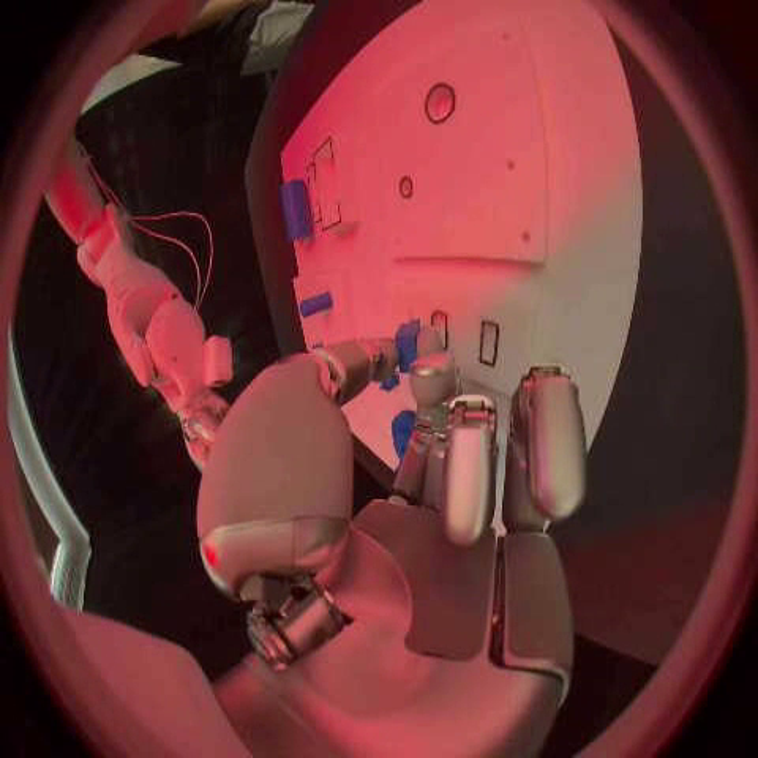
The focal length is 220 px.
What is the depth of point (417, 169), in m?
0.111
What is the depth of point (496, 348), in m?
0.119
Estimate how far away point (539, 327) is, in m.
0.099
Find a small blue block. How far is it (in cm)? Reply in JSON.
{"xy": [292, 196], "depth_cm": 19.6}
